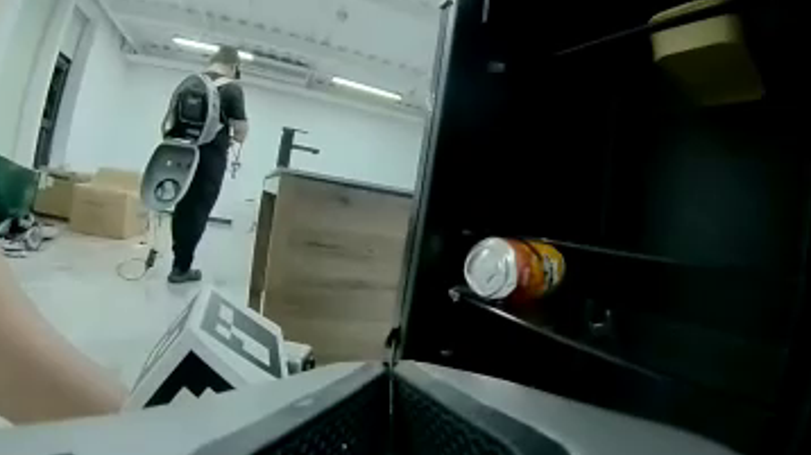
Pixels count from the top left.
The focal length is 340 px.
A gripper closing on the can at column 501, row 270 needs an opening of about 5.7 cm.
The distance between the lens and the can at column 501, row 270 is 29.9 cm.
